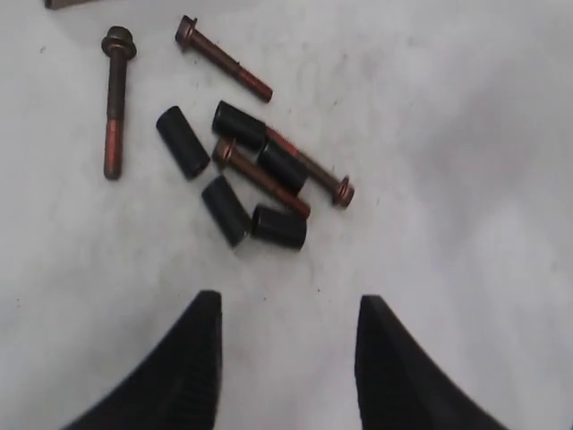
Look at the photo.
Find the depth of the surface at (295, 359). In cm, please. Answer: 22.0 centimetres.
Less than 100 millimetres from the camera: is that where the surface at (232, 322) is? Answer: no
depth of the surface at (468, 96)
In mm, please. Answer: Roughly 331 millimetres.
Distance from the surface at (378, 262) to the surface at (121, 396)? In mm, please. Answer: Around 196 millimetres.
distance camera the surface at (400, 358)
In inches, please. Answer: Estimated at 3.5 inches.
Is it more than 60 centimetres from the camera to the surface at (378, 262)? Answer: no
